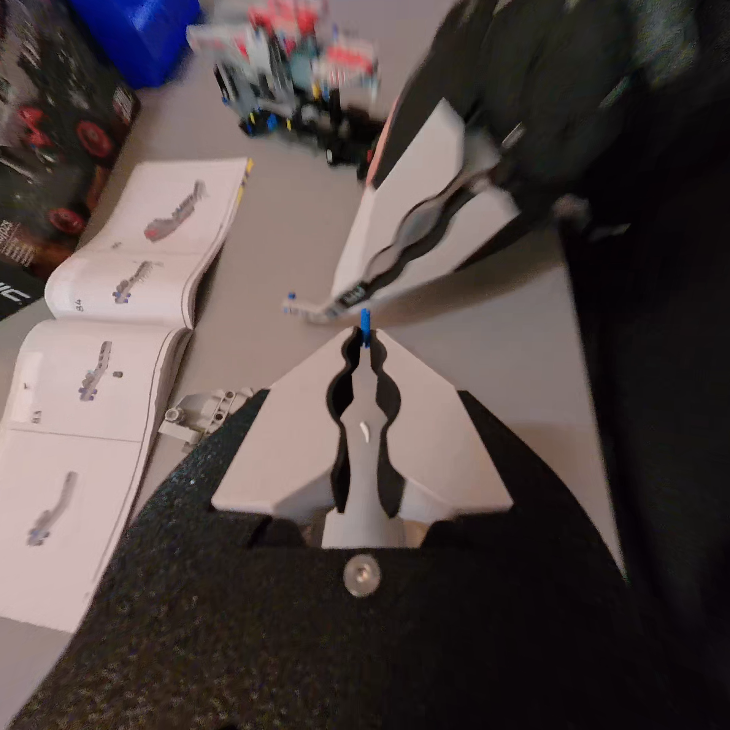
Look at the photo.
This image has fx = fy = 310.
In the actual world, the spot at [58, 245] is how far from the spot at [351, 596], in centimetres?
Straight line: 39 cm.
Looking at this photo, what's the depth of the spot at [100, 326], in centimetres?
It's 24 cm away.
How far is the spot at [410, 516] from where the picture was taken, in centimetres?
Somewhere near 7 cm.
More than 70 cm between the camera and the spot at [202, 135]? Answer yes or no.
No.
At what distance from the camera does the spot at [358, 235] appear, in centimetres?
The depth is 15 cm.
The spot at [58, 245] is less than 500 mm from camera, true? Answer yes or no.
Yes.
